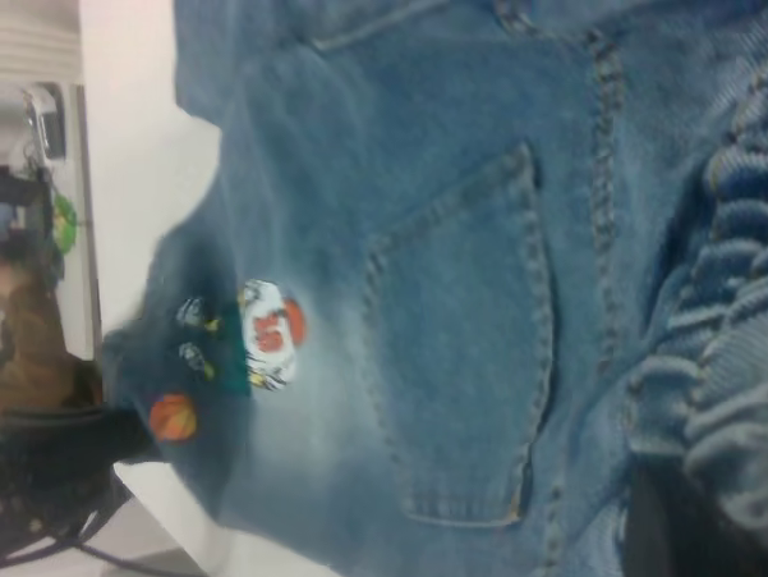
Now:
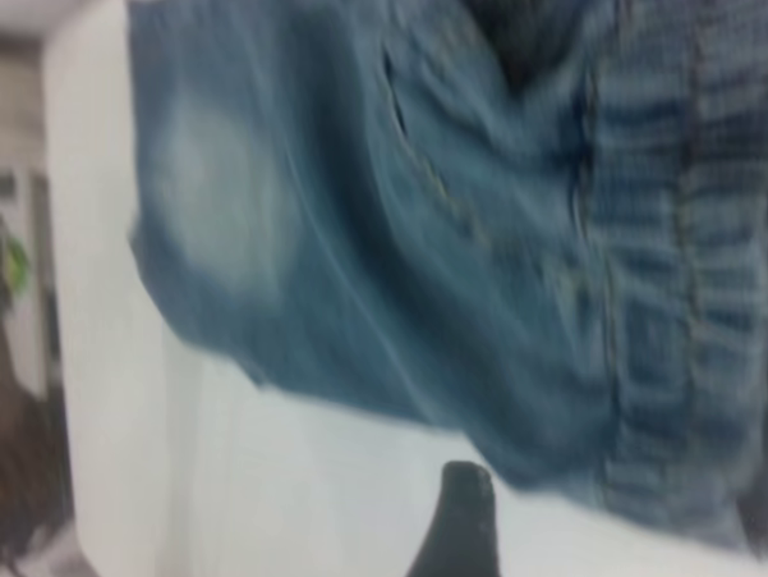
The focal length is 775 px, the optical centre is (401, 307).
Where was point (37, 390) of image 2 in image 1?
[83, 352]
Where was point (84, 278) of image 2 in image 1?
[112, 155]
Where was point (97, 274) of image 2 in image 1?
[123, 141]
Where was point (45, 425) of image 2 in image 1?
[93, 396]
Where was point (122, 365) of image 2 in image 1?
[145, 226]
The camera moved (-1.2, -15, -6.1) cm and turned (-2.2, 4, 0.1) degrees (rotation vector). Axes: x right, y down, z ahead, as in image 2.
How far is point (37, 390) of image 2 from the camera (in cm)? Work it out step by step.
In image 1: (83, 352)
Lens distortion: small
With the camera's turn undone = (83, 352) rotated by (2.2, -4, -0.1) degrees = (18, 324)
Shift in y = 324 - 390 = -66 px
Pixels from centre = 324 - 307 = 17 px
Depth = (focal length * move down - pixels from centre * move ahead) / shift = (775 * (-15) - 17 * (-6.1)) / (-66) = (-11625 - (-103.7)) / (-66) = -11521.3 / (-66) = 174.6 cm
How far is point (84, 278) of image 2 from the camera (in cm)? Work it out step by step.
In image 1: (112, 155)
Lens distortion: small
With the camera's turn undone = (112, 155) rotated by (2.2, -4, -0.1) degrees = (46, 119)
Shift in y = 119 - 278 = -159 px
Pixels from centre = 119 - 307 = -188 px
Depth = (focal length * move down - pixels from centre * move ahead) / shift = (775 * (-15) - (-188) * (-6.1)) / (-159) = (-11625 - 1146.8) / (-159) = -12771.8 / (-159) = 80.3 cm
